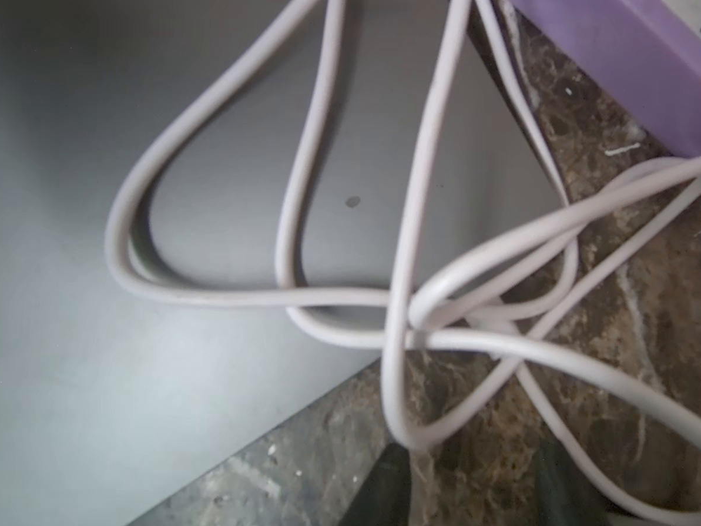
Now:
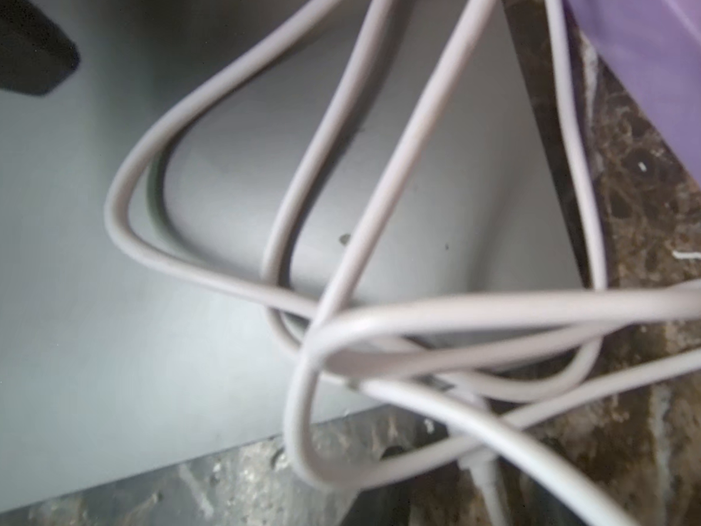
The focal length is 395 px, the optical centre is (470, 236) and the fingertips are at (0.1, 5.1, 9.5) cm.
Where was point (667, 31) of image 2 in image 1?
out of view
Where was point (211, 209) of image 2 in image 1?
[207, 240]
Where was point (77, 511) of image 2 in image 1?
out of view
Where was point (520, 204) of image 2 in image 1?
[503, 152]
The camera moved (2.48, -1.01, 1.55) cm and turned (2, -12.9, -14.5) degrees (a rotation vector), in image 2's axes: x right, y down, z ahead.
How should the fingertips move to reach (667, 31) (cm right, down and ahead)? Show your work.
Match in image 1: out of view, so can't triangulate
Depth by eye ≈ 8.2 cm
Right of the camera ≈ 4.1 cm
Down from the camera ≈ -4.0 cm
From the fingertips = (right, down, depth) − fingertips = (4.1, -4.0, 8.2) − (0.1, 5.1, 9.5) = (4.0, -9.1, -1.3) cm
Is that point where the fingertips would close? no
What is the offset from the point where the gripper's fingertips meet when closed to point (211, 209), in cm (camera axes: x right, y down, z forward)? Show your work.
Match in image 1: (207, 240)
Lens distortion: small
Without the rotation = (207, 240) rotated by (-2, 12.9, 14.5) degrees = (324, 204)
Parallax in x = 324 − 211 = 113 px
Pixels from centre = 324 − 470 = -146 px
Depth = (focal length × move right − pixels from centre × move ahead) / parallax = (395 × 2.48 − (-146) × 1.55) / 113 = (979.6 − (-226.3)) / 113 = 1205.9 / 113 = 10.7 cm
Right of the camera = (x − centre x) × depth / focal length = (211 − 470) × 10.7 / 395 = -7.0 cm
Down from the camera = (y − centre y) × depth / focal length = (209 − 236) × 10.7 / 395 = -0.7 cm
From the fingertips = (right, down, depth) − fingertips = (-7.0, -0.7, 10.7) − (0.1, 5.1, 9.5) = (-7.1, -5.8, 1.2) cm
Is that point where the fingertips would close? no
